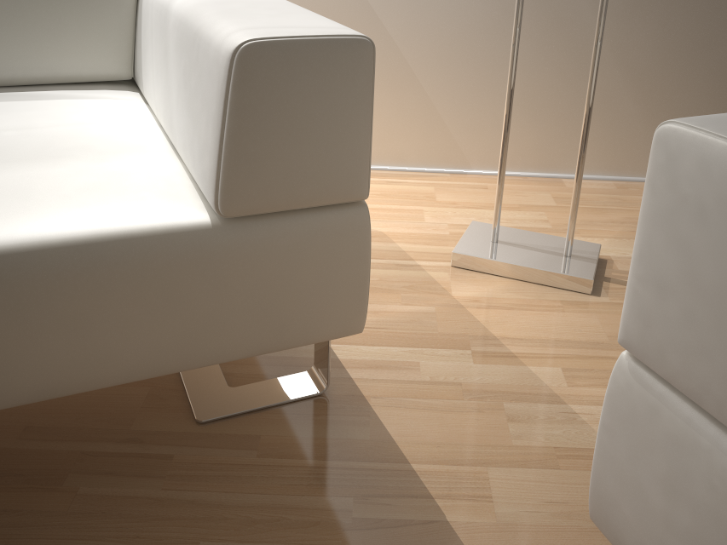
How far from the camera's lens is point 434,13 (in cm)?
189

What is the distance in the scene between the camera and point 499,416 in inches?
45.3

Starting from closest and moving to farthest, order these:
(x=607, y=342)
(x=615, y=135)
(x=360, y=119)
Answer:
1. (x=360, y=119)
2. (x=607, y=342)
3. (x=615, y=135)

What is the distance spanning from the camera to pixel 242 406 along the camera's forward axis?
115 centimetres

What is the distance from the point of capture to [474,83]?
1.97m

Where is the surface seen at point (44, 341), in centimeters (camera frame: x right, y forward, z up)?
(-33, 81, -7)

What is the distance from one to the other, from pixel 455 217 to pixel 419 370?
64 centimetres

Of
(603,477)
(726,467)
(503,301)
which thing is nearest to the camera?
(726,467)

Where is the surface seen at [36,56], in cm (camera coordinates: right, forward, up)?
(-55, 122, 36)

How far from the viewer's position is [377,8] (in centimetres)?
189

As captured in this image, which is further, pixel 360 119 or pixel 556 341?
pixel 556 341

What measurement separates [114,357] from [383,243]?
89 centimetres

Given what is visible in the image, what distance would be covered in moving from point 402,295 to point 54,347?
0.77 metres

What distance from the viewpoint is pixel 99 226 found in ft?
2.63

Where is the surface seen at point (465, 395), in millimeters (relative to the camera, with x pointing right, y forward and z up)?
(159, 1194, -189)

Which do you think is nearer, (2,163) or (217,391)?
(2,163)

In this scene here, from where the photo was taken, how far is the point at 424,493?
1.01 m

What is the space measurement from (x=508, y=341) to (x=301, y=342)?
1.67ft

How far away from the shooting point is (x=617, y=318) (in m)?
1.41

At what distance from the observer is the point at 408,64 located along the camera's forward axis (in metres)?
1.95

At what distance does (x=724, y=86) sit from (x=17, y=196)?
182 cm

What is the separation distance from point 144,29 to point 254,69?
1.75 feet

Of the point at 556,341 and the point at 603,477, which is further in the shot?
the point at 556,341
